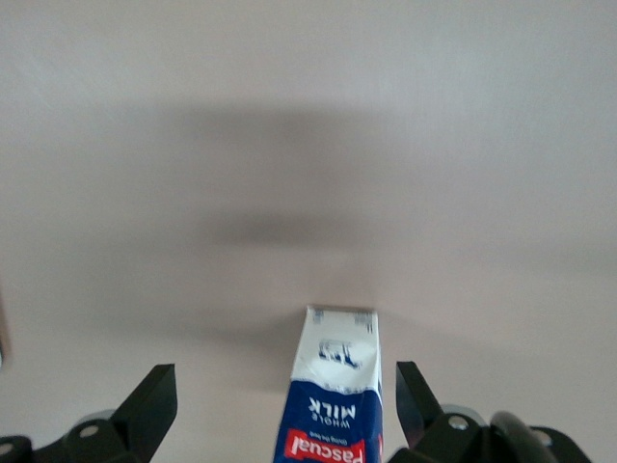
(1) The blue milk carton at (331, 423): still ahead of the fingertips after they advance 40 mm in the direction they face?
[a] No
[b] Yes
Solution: b
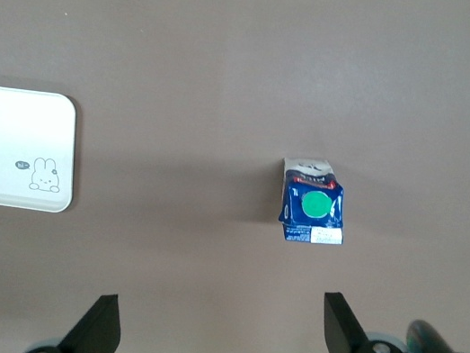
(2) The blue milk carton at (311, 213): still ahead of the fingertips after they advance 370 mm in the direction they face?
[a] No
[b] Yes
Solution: a
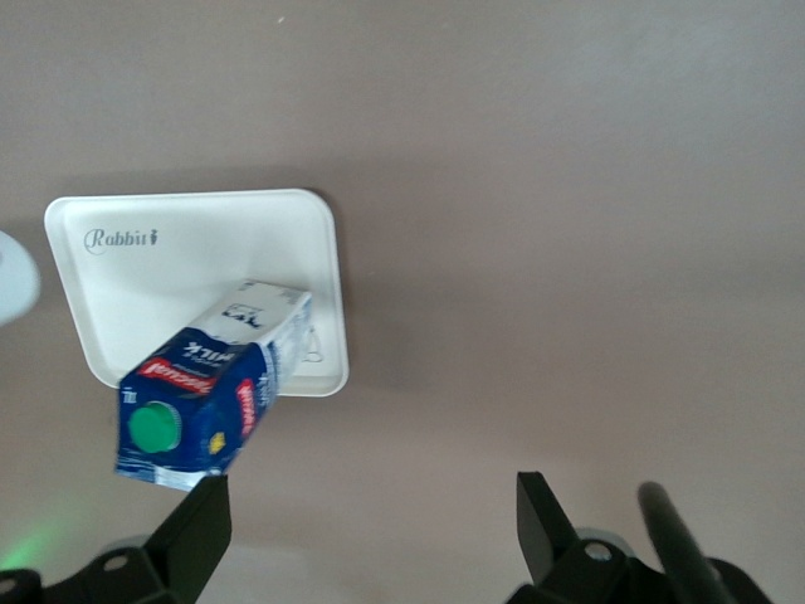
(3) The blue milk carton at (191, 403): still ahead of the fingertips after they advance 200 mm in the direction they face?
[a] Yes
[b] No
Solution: b
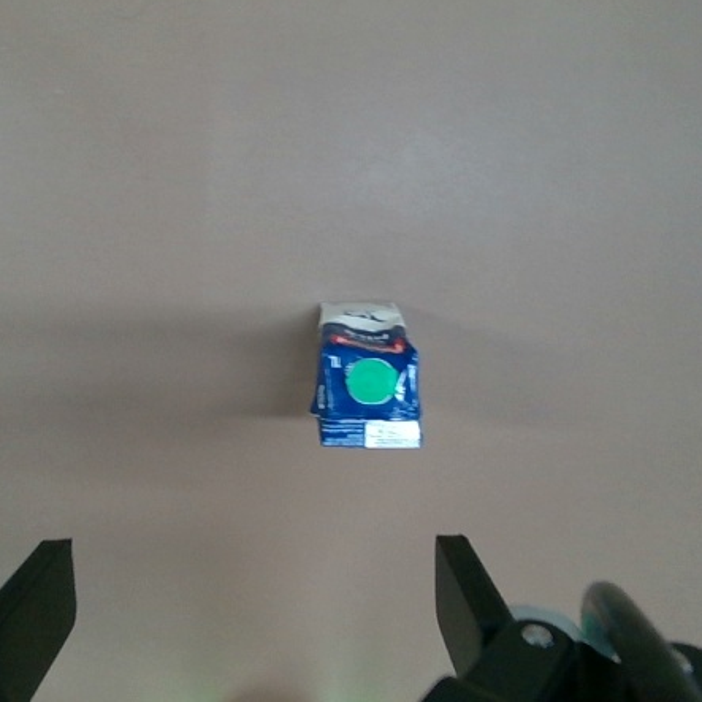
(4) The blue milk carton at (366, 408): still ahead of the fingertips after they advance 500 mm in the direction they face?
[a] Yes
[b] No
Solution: b
